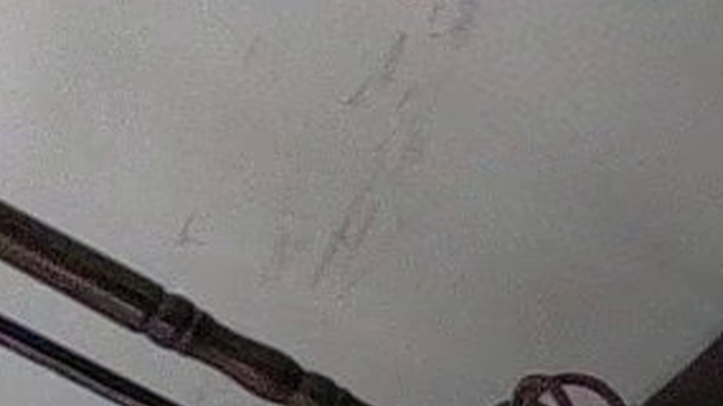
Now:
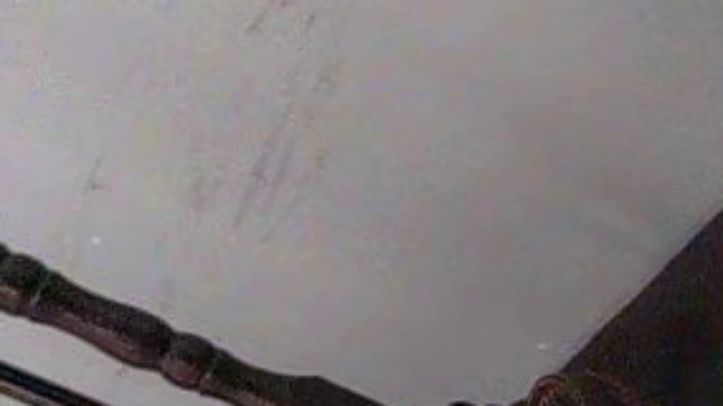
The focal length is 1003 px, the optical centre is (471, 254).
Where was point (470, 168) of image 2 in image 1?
[540, 237]
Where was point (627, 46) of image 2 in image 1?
[695, 132]
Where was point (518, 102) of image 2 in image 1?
[590, 178]
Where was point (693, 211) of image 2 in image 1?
out of view
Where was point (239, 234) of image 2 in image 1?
[316, 289]
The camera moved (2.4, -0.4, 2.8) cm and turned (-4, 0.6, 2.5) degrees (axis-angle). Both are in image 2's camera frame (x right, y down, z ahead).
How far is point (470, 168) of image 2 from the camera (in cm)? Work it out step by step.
Match in image 1: (540, 237)
Lens distortion: small
Without the rotation = (540, 237) rotated by (4, -0.6, -2.5) degrees = (527, 164)
Disparity in x = 527 − 470 = 57 px
Pixels from centre = 527 − 471 = 56 px
Depth = (focal length × move right − pixels from centre × move ahead) ÷ disparity = (1003 × 2.4 − 56 × 2.8) ÷ 57 = (2407.2 − 156.8) ÷ 57 = 2250.4 ÷ 57 = 39.5 cm
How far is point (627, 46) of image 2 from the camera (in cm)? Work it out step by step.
Match in image 1: (695, 132)
Lens distortion: small
Without the rotation = (695, 132) rotated by (4, -0.6, -2.5) degrees = (679, 51)
Disparity in x = 679 − 627 = 52 px
Pixels from centre = 679 − 471 = 208 px
Depth = (focal length × move right − pixels from centre × move ahead) ÷ disparity = (1003 × 2.4 − 208 × 2.8) ÷ 52 = (2407.2 − 582.4) ÷ 52 = 1824.8 ÷ 52 = 35.1 cm
